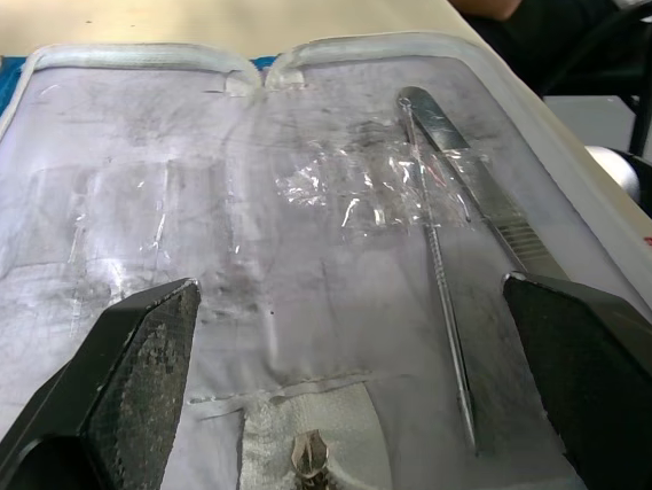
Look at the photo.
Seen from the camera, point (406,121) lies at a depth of 163 mm.
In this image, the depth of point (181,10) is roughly 248 mm.
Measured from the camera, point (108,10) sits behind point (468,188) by 106 mm.
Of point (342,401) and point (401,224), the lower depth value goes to point (342,401).
